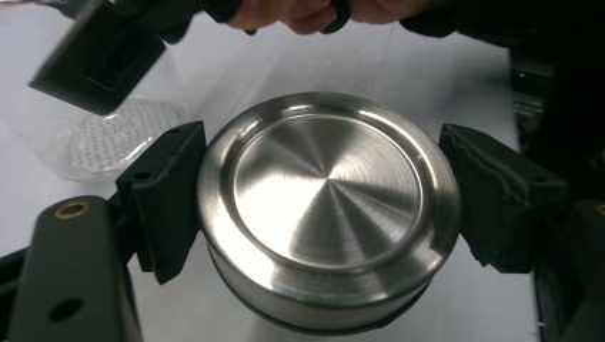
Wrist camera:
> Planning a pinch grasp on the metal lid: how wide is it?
Roughly 6.5 cm.
